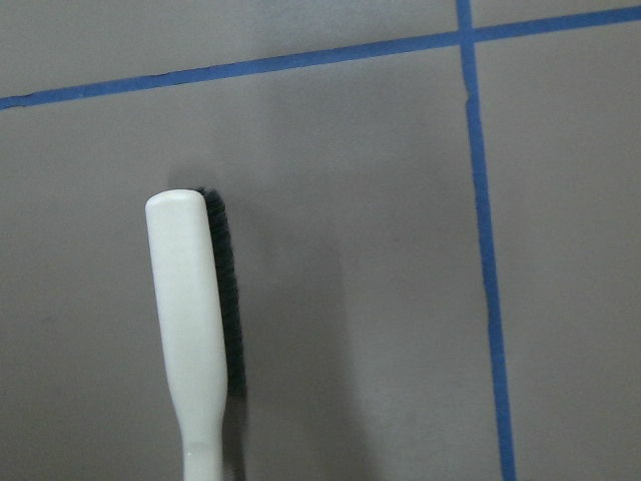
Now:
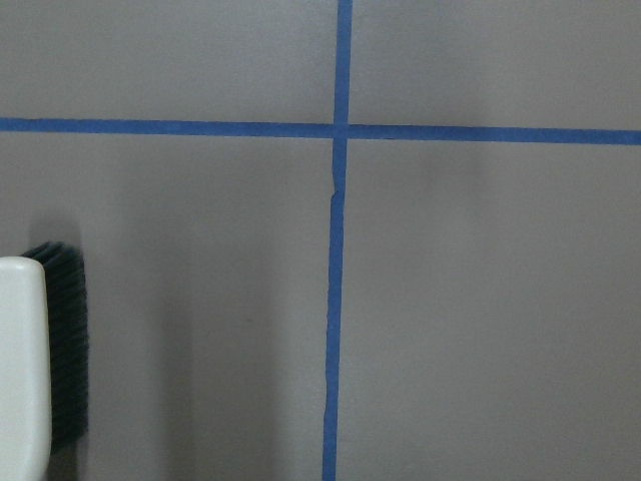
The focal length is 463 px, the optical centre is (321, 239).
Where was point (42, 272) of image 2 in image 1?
[203, 202]
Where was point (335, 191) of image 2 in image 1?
[468, 97]
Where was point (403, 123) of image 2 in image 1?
[529, 19]
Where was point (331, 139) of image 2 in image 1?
[457, 46]
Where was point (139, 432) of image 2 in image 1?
[299, 370]
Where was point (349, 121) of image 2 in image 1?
[474, 25]
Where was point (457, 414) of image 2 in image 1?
[630, 308]
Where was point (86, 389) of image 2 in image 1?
[240, 332]
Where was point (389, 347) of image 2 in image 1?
[547, 247]
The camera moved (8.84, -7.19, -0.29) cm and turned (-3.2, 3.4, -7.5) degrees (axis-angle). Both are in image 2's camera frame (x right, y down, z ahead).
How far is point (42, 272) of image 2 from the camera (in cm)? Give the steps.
In image 1: (203, 202)
Lens distortion: small
Corrected for the turn = (203, 202) rotated by (3.2, -3.4, 7.5) degrees = (180, 158)
Disparity in x = 180 - 42 = 138 px
Pixels from centre = 180 - 321 = -141 px
Depth = (focal length · move right - pixels from centre · move ahead) / disparity = (463 · 8.84 - (-141) · (-0.29)) / 138 = (4092.92 - 40.89) / 138 = 4052.03 / 138 = 29.4 cm
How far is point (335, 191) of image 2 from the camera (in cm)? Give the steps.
In image 1: (468, 97)
Lens distortion: small
Corrected for the turn = (468, 97) rotated by (3.2, -3.4, 7.5) degrees = (459, 90)
Disparity in x = 459 - 335 = 124 px
Pixels from centre = 459 - 321 = 138 px
Depth = (focal length · move right - pixels from centre · move ahead) / disparity = (463 · 8.84 - 138 · (-0.29)) / 124 = (4092.92 - (-40.02)) / 124 = 4132.94 / 124 = 33.3 cm
